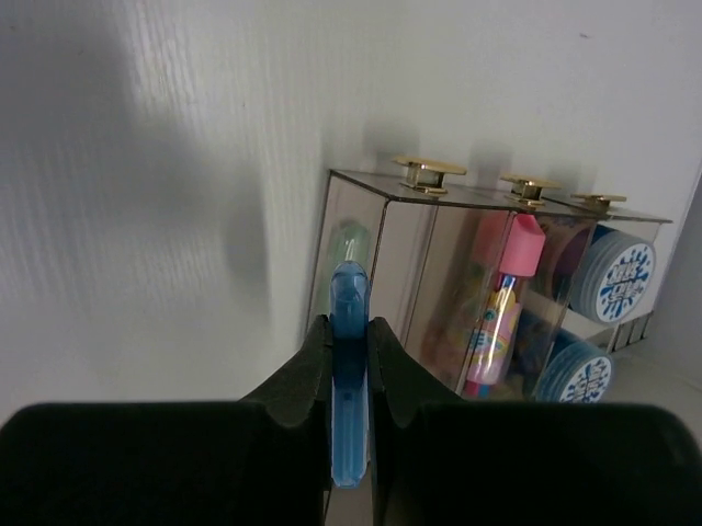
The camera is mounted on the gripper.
Question: The blue capsule located at (350, 385) or the green capsule located at (350, 244): which one is farther away from the camera? Reply in plain English.
Answer: Given the blue capsule located at (350, 385) and the green capsule located at (350, 244), the farther one from the lens is the green capsule.

Question: The pink marker located at (502, 301) or point (217, 71): which one is farther away from the camera? Reply in plain English.
Answer: Given the pink marker located at (502, 301) and point (217, 71), the farther one from the lens is the pink marker located at (502, 301).

Question: Point (88, 29) or point (314, 276): which one is farther away from the camera? Reply in plain English.
Answer: Given point (88, 29) and point (314, 276), the farther one from the lens is point (314, 276).

Question: Point (643, 269) or point (92, 57): which one is farther away from the camera? Reply in plain English.
Answer: Given point (643, 269) and point (92, 57), the farther one from the lens is point (643, 269).

Question: Point (422, 88) or point (319, 52): which one is farther away from the camera? Reply in plain English.
Answer: Given point (422, 88) and point (319, 52), the farther one from the lens is point (422, 88).

Question: What's the straight distance from the blue capsule located at (350, 385) over to the pink marker located at (502, 301), in mm? Reply in plain English.
Answer: The 3D distance between the blue capsule located at (350, 385) and the pink marker located at (502, 301) comes to 181 mm.

Question: Give me the direct distance from the green capsule located at (350, 244) to point (422, 88). Measure in mm. Reply in plain English.
Answer: The real-world distance between the green capsule located at (350, 244) and point (422, 88) is approximately 97 mm.

